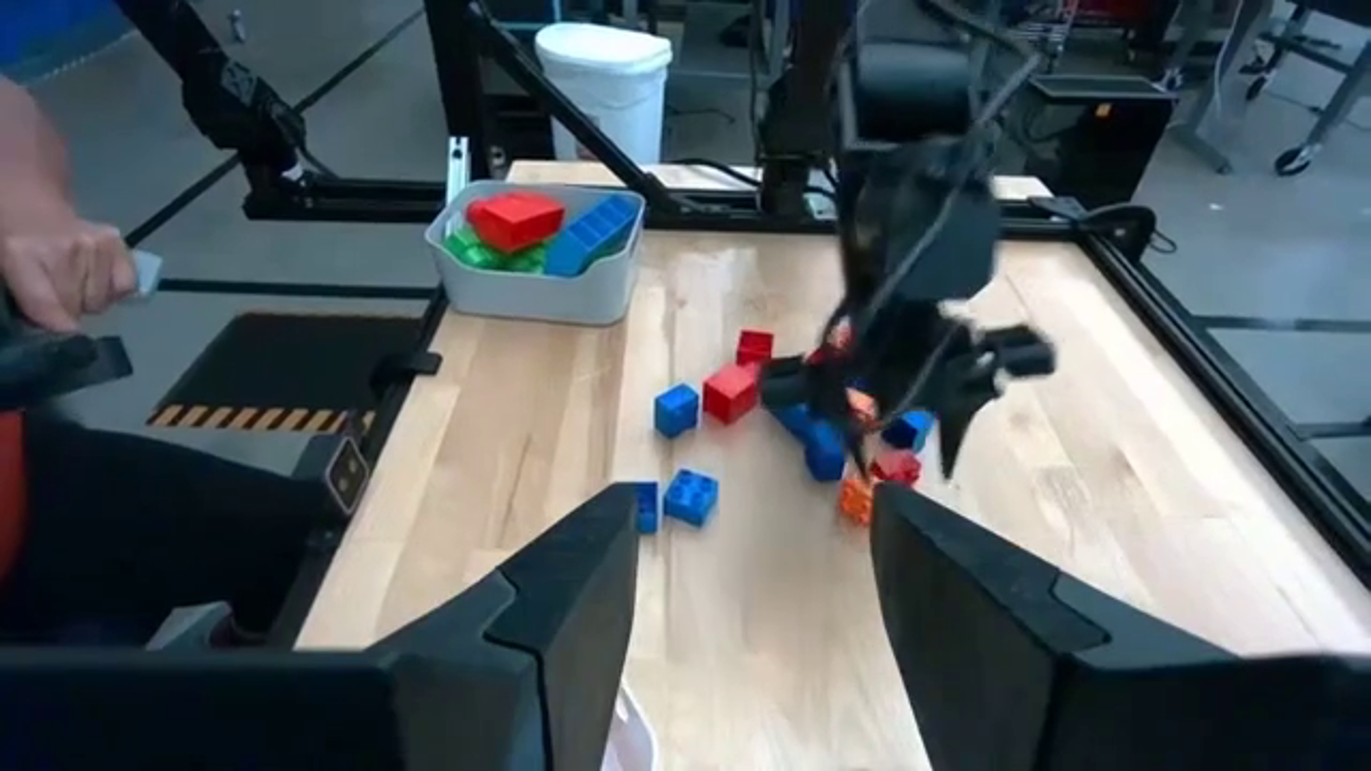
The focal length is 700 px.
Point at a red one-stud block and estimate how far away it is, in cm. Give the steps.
Location: (731, 386)
Endpoints: (730, 365), (730, 422)
Size in the image = 422 - 365 = 57 px
Real size: about 5.0 cm
Distance from the camera = focal length * real size / size in the image = 700 * 5.0 / 57 = 61.4 cm
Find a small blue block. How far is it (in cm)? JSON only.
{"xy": [692, 491], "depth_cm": 50.5}
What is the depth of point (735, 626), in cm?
44.7
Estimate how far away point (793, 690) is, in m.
0.42
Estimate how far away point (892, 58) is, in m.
0.38
